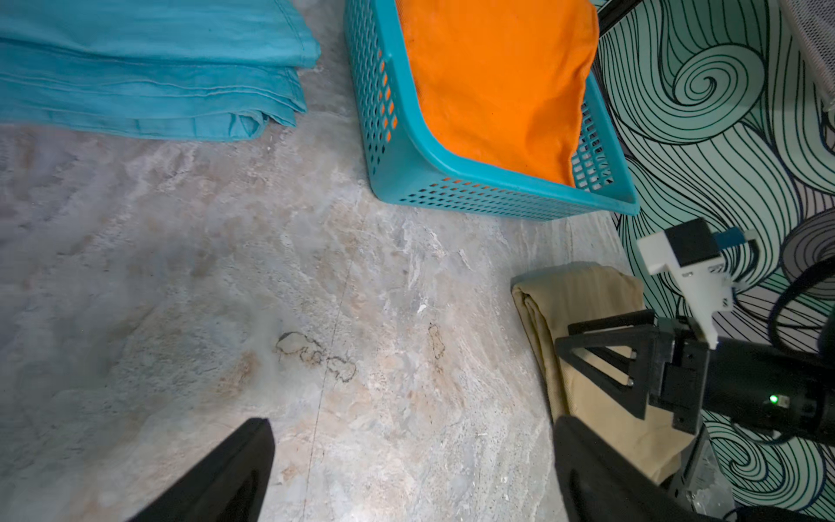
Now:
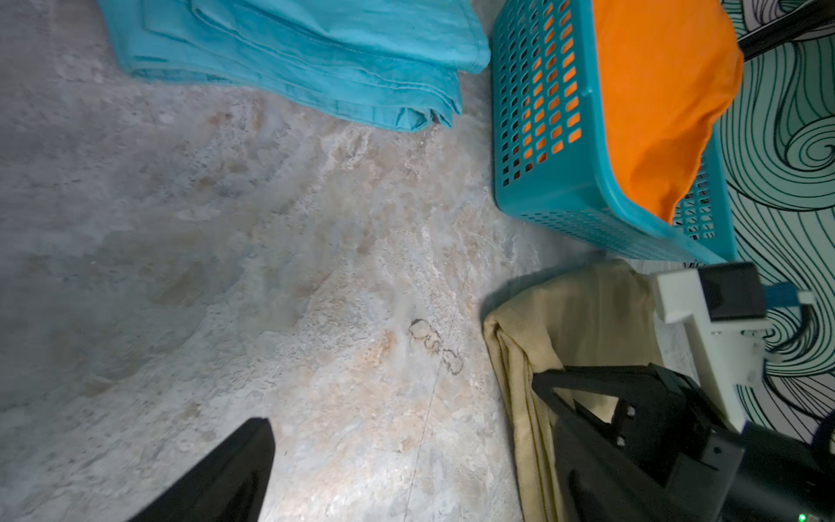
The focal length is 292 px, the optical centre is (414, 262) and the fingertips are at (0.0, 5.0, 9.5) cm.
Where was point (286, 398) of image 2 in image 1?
[102, 461]
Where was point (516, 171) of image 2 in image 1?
[377, 156]
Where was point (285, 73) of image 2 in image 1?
[38, 99]
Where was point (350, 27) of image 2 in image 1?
[120, 38]
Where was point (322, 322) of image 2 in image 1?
[149, 363]
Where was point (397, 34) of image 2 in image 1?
[187, 39]
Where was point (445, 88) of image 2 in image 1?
[272, 86]
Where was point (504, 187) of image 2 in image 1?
[374, 176]
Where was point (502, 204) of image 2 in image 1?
[380, 193]
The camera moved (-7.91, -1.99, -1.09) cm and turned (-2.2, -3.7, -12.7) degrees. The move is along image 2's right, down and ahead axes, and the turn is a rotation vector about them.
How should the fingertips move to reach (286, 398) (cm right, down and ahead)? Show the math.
Same point in image 1: (102, 461)
Lens distortion: small
Corrected for the turn = (102, 461) rotated by (2.2, 3.7, 12.7) degrees = (114, 368)
Disparity in x = 114 - 286 = -172 px
Pixels from centre = 114 - 414 = -300 px
Depth = (focal length * move right - pixels from centre * move ahead) / disparity = (292 * (-7.91) - (-300) * (-1.09)) / (-172) = (-2309.72 - 327) / (-172) = -2636.72 / (-172) = 15.3 cm
Right of the camera ~ -6.7 cm
Down from the camera ~ 6.7 cm
From the fingertips = (right, down, depth) - fingertips = (-6.7, 6.7, 15.3) - (0.0, 5.0, 9.5) = (-6.7, 1.7, 5.8) cm
If I closed now, would that point be between the fingertips? no
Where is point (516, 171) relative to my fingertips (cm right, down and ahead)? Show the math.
Same point in image 1: (377, 156)
Lens distortion: small
Corrected for the turn = (377, 156) rotated by (2.2, 3.7, 12.7) degrees = (421, 140)
Disparity in x = 421 - 516 = -95 px
Pixels from centre = 421 - 414 = 7 px
Depth = (focal length * move right - pixels from centre * move ahead) / disparity = (292 * (-7.91) - 7 * (-1.09)) / (-95) = (-2309.72 - (-7.63)) / (-95) = -2302.09 / (-95) = 24.2 cm
Right of the camera ~ 8.4 cm
Down from the camera ~ -7.0 cm
From the fingertips = (right, down, depth) - fingertips = (8.4, -7.0, 24.2) - (0.0, 5.0, 9.5) = (8.4, -12.0, 14.7) cm
If I closed now, would that point be between the fingertips? no
